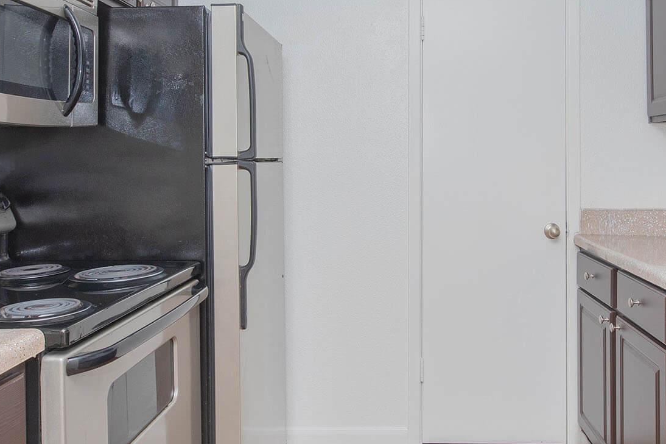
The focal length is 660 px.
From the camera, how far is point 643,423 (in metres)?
2.05

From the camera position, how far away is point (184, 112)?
2.02m

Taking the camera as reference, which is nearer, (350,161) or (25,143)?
(25,143)

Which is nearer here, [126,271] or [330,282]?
[126,271]

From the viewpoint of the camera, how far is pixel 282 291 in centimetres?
269

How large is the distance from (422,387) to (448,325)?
0.29 meters

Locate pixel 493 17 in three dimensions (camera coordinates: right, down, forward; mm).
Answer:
(698, -887, 2730)

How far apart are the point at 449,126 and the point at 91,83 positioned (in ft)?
4.84

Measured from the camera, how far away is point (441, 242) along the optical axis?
286 centimetres

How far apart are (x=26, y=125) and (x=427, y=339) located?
1.83 m

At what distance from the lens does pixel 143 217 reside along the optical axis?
209cm

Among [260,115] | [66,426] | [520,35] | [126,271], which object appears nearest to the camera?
[66,426]

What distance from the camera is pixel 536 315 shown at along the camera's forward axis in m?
2.84

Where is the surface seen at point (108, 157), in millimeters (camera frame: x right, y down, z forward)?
(-670, -205, 2079)

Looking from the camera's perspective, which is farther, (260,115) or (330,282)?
(330,282)

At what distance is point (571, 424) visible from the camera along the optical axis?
2.85 metres

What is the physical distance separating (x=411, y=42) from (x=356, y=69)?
26 cm

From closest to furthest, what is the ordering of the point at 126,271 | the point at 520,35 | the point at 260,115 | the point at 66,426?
1. the point at 66,426
2. the point at 126,271
3. the point at 260,115
4. the point at 520,35

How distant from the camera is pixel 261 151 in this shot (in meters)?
2.35

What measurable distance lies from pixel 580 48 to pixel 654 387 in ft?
4.78

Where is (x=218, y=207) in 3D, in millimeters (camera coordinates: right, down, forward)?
(-337, -51, 2063)

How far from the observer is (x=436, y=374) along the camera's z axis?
9.57 ft

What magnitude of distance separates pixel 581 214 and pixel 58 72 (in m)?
2.07
